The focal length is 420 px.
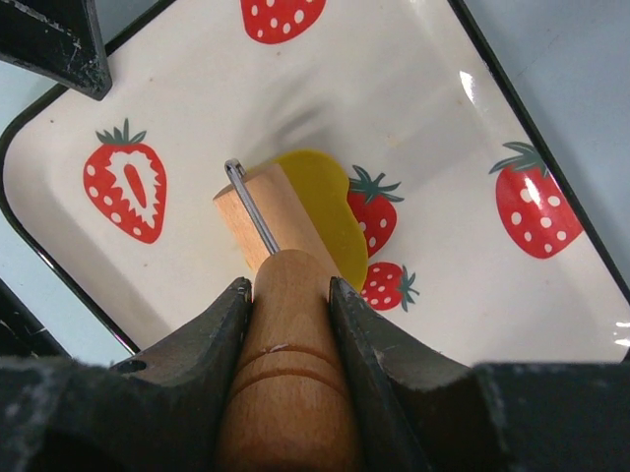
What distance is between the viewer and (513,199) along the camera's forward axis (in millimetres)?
268

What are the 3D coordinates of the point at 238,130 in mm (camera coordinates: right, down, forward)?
(-43, -60, 238)

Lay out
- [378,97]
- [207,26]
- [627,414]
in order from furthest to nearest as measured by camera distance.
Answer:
[378,97] > [207,26] > [627,414]

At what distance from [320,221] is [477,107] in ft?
0.37

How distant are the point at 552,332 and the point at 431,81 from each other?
18.4 cm

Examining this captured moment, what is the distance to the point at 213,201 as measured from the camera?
0.739 feet

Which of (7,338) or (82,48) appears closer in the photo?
(82,48)

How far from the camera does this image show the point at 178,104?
231mm

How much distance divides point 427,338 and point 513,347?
0.198 feet

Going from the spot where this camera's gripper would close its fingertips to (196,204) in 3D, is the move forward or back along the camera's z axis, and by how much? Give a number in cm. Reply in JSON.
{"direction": "forward", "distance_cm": 9.4}

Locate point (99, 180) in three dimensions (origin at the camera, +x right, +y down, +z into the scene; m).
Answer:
(-0.122, -0.032, 0.233)

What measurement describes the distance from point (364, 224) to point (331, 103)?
7.4cm

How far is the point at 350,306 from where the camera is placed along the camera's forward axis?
0.12 metres

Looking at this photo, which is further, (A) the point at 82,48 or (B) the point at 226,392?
(A) the point at 82,48

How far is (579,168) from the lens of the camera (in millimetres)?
272

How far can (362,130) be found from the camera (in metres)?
0.25

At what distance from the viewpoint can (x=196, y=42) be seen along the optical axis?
22.6cm

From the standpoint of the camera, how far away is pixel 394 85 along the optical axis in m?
0.24

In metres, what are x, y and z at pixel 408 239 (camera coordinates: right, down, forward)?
(0.057, 0.002, 0.265)

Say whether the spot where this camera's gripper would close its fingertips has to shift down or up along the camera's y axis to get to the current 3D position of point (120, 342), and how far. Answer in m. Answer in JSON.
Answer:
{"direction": "down", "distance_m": 0.046}

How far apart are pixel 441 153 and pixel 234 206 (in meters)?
0.13

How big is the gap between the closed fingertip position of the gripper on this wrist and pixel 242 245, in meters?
0.08

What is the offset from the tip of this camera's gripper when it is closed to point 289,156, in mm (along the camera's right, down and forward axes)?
(-6, -63, 94)

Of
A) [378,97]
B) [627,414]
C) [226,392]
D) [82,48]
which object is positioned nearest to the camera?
[627,414]

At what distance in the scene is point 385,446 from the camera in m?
0.07

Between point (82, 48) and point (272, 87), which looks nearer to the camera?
point (82, 48)

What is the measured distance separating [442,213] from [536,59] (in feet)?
0.34
